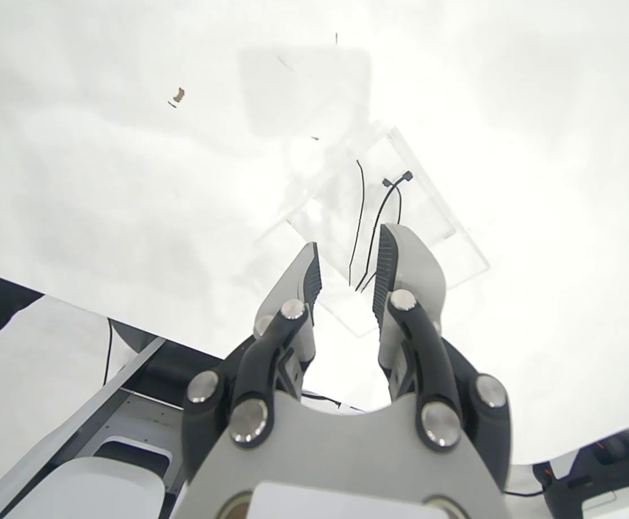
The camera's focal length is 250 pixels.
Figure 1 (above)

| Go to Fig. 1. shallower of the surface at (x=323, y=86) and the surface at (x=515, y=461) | The surface at (x=323, y=86) |
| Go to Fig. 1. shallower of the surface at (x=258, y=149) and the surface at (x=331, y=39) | The surface at (x=331, y=39) |
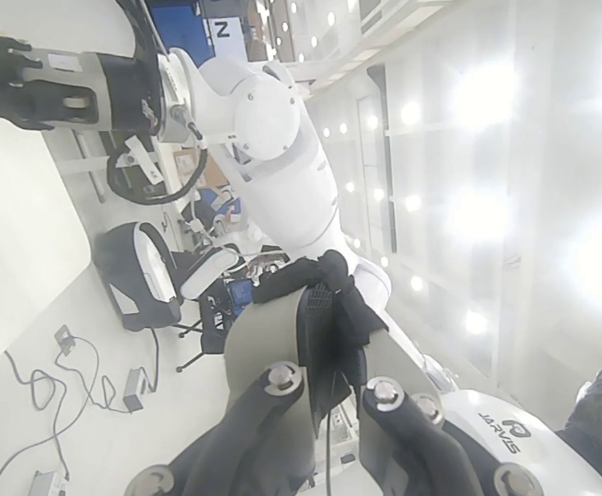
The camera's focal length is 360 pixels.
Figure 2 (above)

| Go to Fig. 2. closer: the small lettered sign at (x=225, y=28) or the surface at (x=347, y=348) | The surface at (x=347, y=348) |
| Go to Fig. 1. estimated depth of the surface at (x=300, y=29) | 11.5 centimeters |
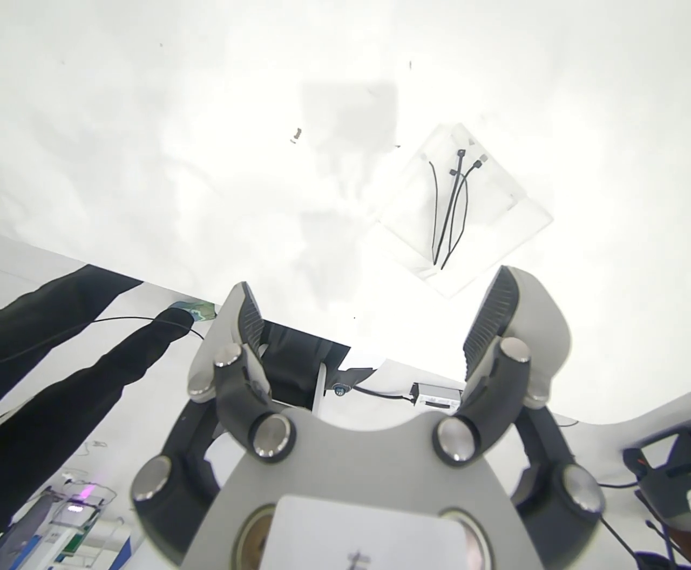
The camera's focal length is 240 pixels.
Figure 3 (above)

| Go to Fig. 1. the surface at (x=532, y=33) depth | 9.8 centimeters |
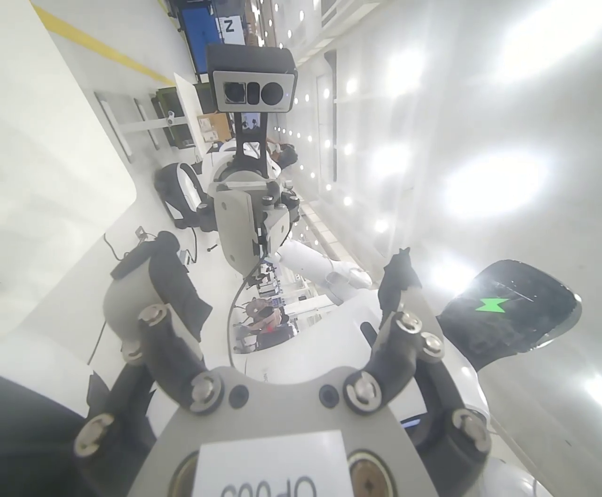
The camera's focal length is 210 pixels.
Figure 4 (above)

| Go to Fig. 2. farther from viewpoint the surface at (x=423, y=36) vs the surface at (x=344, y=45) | The surface at (x=344, y=45) |
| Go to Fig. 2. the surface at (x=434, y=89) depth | 573.5 centimeters |
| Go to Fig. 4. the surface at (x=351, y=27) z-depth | 492.1 centimeters |
